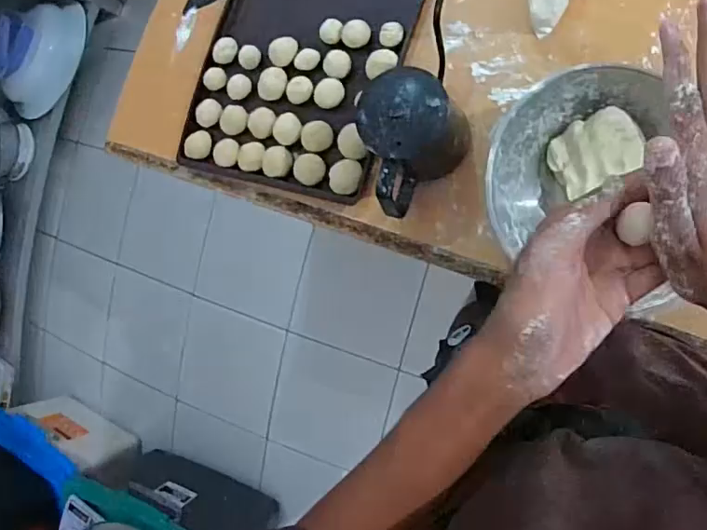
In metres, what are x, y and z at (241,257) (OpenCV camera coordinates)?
(-0.296, -0.022, 1.482)

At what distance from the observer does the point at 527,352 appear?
288mm

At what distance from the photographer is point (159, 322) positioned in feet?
5.16

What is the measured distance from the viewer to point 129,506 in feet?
3.79

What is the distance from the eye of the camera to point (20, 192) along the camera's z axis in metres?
1.53

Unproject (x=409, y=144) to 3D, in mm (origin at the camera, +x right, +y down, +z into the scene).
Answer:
(44, -101, 474)

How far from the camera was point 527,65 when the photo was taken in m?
0.55

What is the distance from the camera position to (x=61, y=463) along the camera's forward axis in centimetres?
125.1

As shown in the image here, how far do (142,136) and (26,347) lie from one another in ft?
4.33

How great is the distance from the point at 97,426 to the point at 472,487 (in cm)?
148.5

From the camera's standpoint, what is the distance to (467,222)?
568 millimetres

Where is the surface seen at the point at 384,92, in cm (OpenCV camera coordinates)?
(2.1, -14.6, 47.8)

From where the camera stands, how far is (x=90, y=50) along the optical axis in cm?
155.4

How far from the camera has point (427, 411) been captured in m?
0.32
